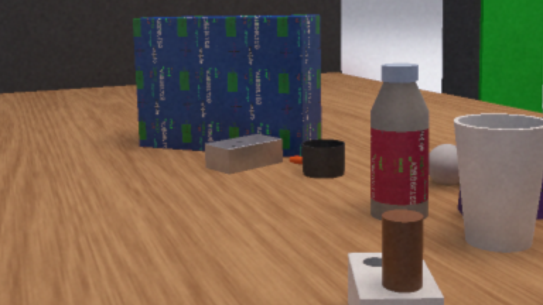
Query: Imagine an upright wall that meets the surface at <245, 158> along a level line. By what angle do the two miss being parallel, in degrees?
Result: 0°.
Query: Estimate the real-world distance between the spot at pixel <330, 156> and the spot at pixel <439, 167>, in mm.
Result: 110mm.
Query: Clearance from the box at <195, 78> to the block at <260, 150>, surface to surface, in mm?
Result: 6mm.
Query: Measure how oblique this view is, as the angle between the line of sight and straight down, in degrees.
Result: 78°.
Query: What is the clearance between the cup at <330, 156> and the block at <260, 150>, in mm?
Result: 47mm.
